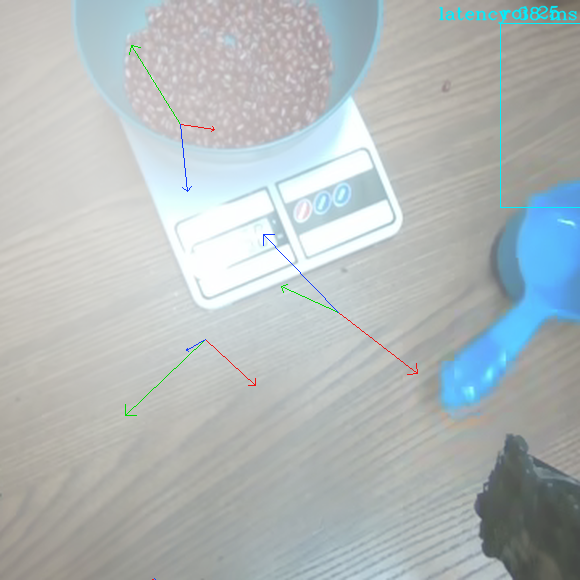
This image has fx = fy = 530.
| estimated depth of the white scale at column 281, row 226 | 35.3 cm |
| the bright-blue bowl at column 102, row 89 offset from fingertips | Left by 7.7 cm, up by 4.7 cm, forward by 22.2 cm |
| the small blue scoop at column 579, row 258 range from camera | 36.2 cm |
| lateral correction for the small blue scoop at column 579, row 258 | Right by 22.9 cm |
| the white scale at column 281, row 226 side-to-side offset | Right by 2.1 cm |
